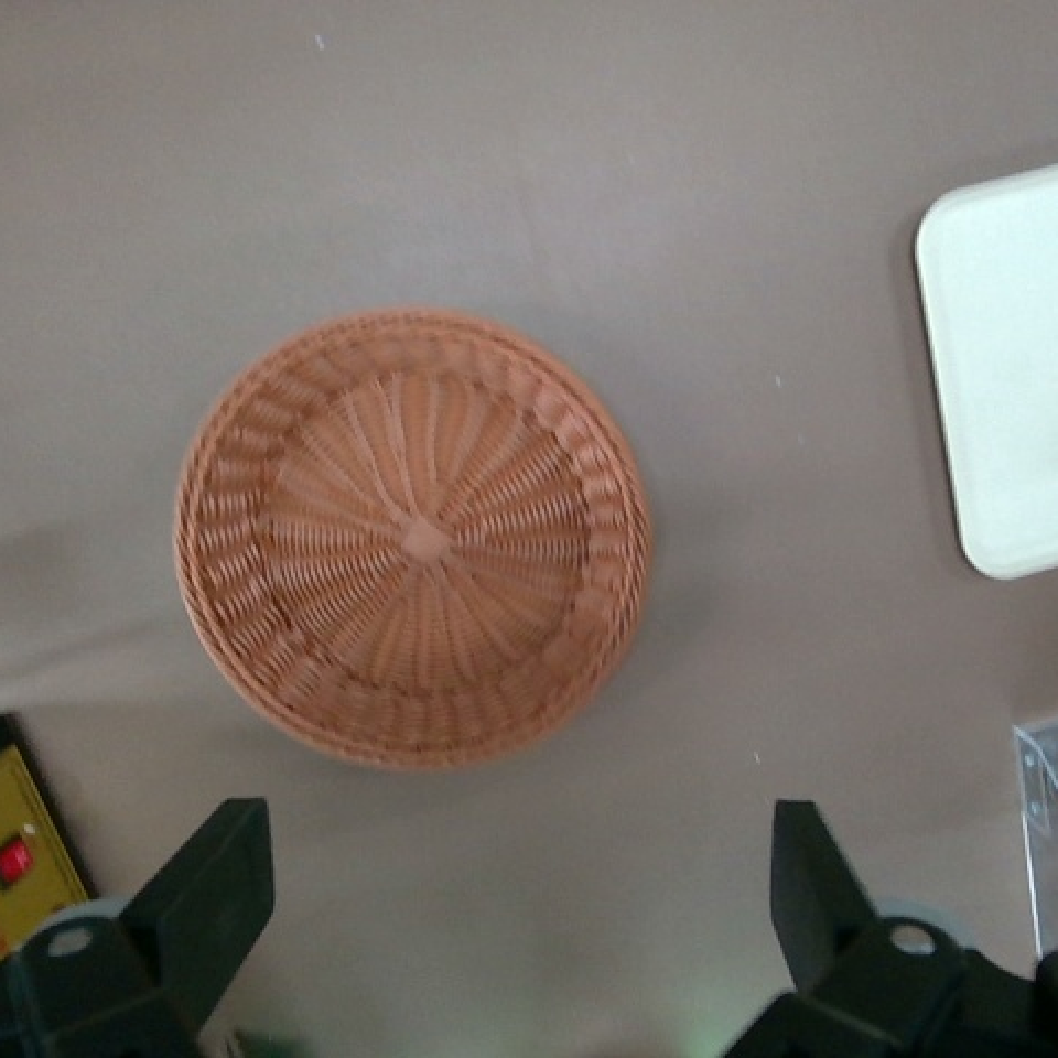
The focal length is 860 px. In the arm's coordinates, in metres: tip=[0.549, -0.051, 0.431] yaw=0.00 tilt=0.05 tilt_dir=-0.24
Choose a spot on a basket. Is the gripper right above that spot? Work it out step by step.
Basket: pixel (413, 519)
Where the gripper would land: (538, 508)
Gap right in the picture ≈ -0.084 m
Gap up in the picture ≈ -0.005 m
Picture right, in the arm's axes = (cos(yaw), sin(yaw)) = (cos(0.00), sin(0.00)) = (1.000, 0.000)
Picture up, in the arm's axes = (-sin(yaw), cos(yaw)) = (0.000, 1.000)
Move = gap right * picture right + gap up * picture up = -0.084 * (1.000, 0.000) + (-0.005) * (0.000, 1.000) = (-0.084, -0.005) m
New position = tip + move = (0.549, -0.051) + (-0.084, -0.005) = (0.465, -0.056) m
Length of the move = sqrt((-0.084)^2 + (-0.005)^2) = 0.084 m
Lined up (within 0.02 m)? 0.084 >= 0.02, so no
